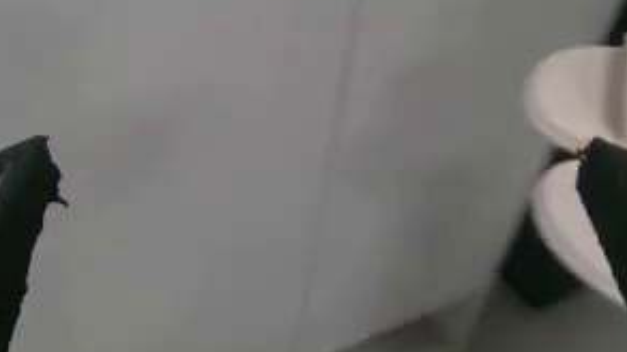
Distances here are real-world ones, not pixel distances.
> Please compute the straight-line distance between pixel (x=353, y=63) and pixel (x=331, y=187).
8.9cm
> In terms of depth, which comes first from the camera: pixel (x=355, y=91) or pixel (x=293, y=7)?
Pixel (x=293, y=7)
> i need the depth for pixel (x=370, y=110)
41.6cm
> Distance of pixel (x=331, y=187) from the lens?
44.0cm
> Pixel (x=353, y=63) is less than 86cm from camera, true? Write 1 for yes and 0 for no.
1
